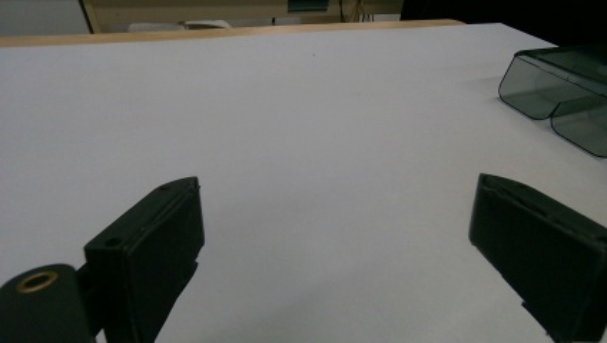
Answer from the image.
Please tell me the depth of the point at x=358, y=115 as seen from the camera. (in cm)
About 27.6 cm.
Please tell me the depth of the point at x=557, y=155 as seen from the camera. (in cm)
About 25.8 cm.
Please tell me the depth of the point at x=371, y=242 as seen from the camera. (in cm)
About 17.4 cm.
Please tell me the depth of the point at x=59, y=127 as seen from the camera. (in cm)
About 22.2 cm.
